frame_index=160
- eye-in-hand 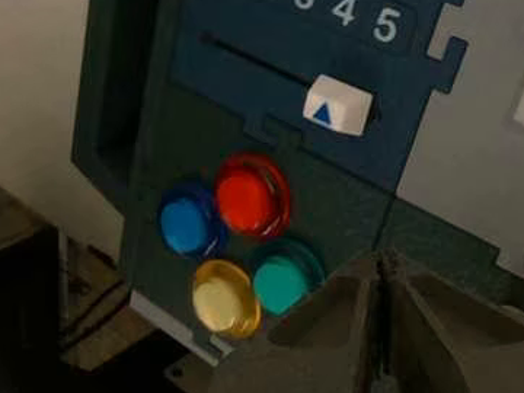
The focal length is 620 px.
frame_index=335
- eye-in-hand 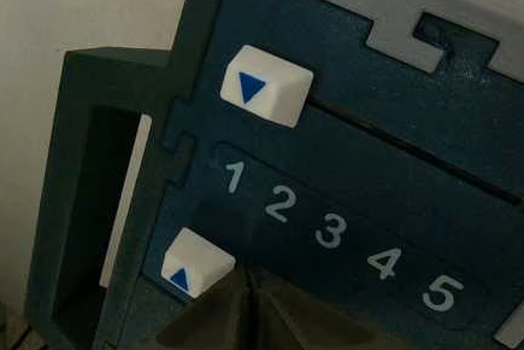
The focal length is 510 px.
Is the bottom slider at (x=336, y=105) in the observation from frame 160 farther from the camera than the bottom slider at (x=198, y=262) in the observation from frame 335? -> yes
